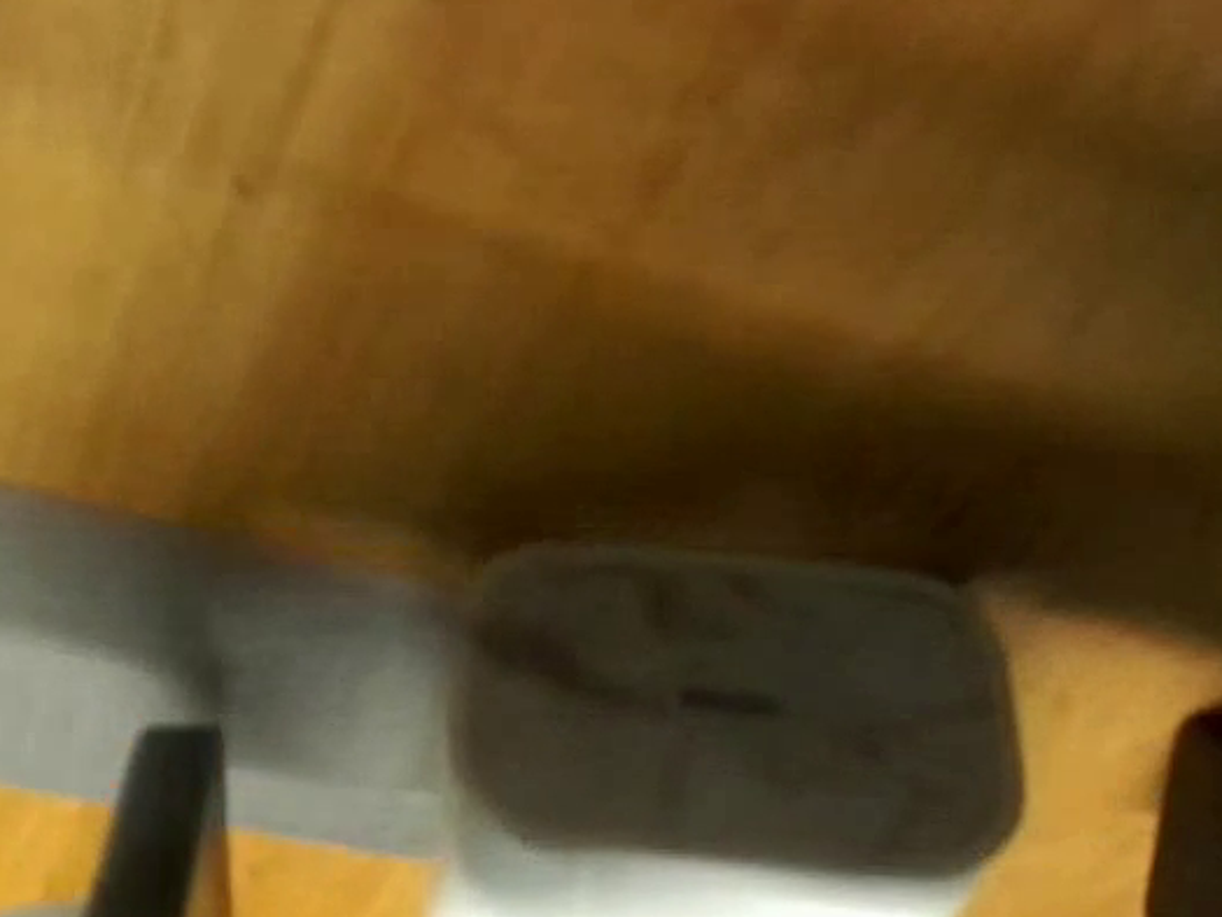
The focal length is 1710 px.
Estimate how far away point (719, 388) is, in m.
0.12
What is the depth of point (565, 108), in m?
0.11
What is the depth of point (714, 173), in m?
0.11
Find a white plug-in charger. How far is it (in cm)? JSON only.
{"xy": [731, 733], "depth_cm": 12.7}
